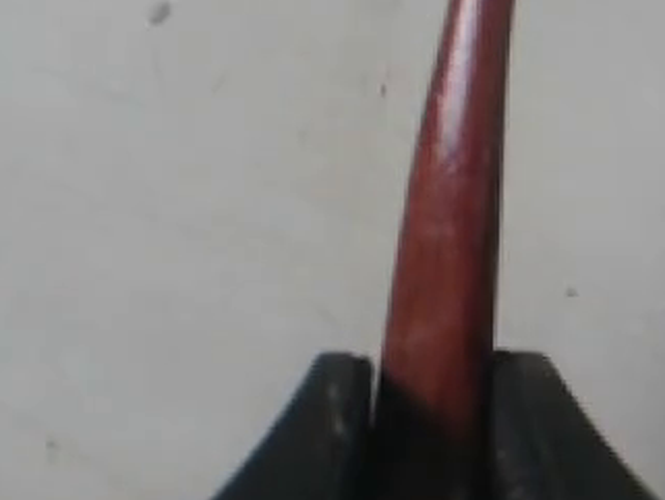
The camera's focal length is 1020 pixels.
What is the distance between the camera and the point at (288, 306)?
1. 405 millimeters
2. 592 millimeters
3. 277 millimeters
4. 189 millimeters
4. 189 millimeters
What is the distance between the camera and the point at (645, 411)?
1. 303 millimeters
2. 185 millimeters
2. 185 millimeters
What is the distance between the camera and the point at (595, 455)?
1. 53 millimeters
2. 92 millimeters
2. 92 millimeters
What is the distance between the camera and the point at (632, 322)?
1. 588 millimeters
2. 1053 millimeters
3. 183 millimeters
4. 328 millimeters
3. 183 millimeters
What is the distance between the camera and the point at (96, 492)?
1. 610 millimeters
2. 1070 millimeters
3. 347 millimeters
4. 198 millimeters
4. 198 millimeters
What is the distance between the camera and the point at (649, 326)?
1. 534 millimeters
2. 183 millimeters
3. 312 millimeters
2. 183 millimeters
